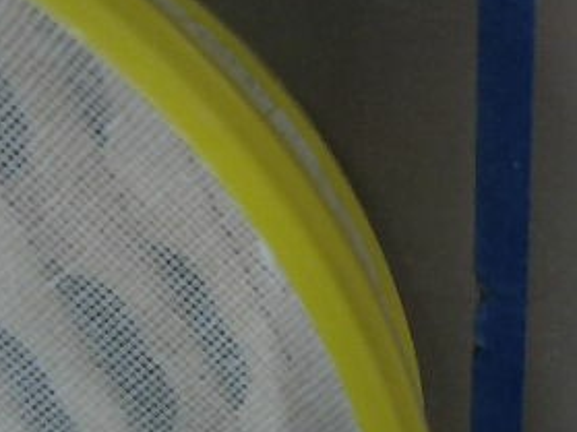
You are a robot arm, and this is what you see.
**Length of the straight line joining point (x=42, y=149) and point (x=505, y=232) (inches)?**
3.2

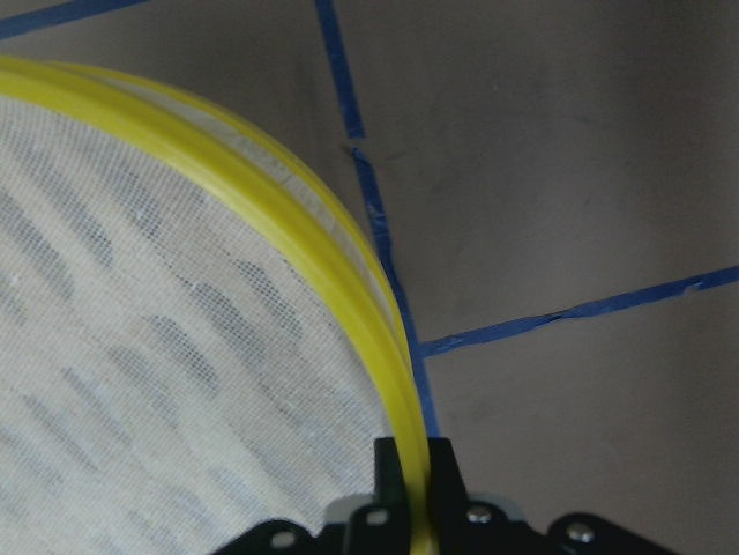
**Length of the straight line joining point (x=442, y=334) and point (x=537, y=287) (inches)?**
2.5

